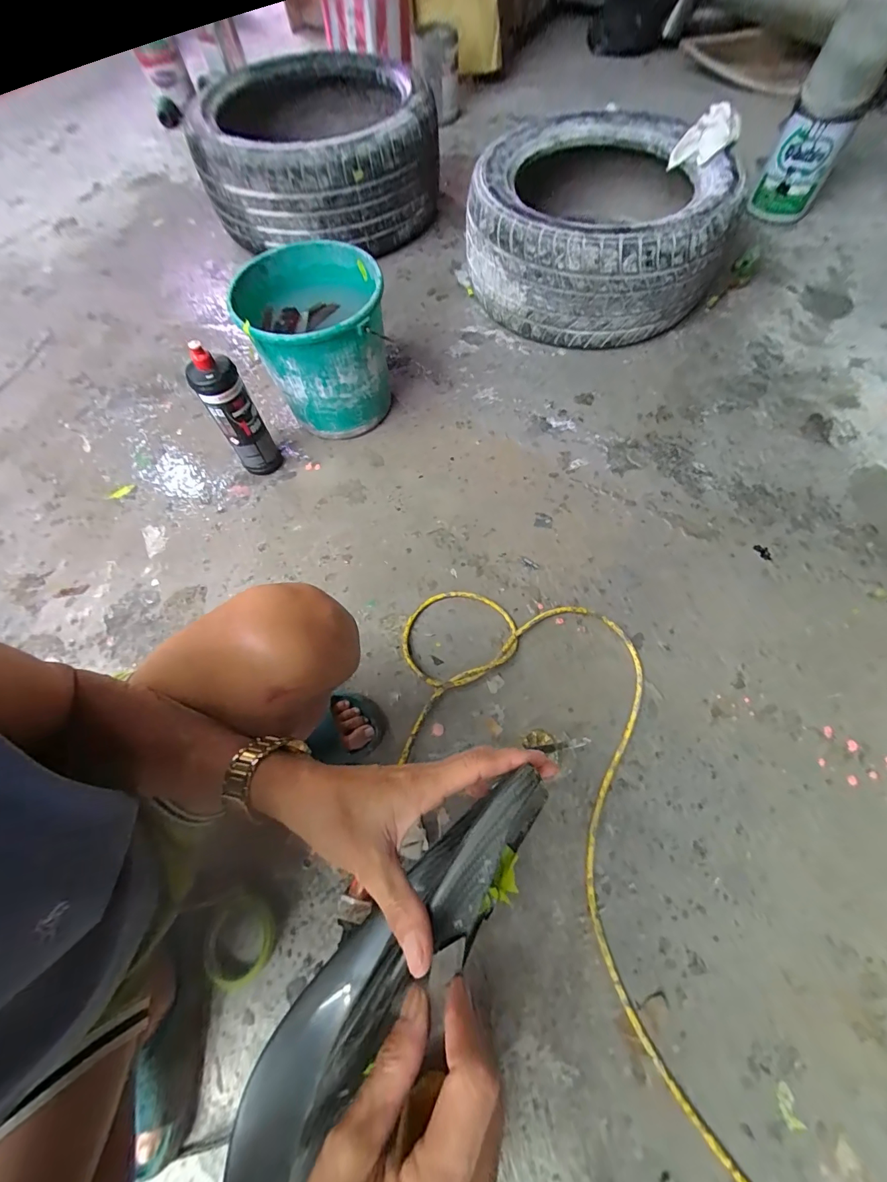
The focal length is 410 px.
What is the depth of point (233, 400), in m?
0.761
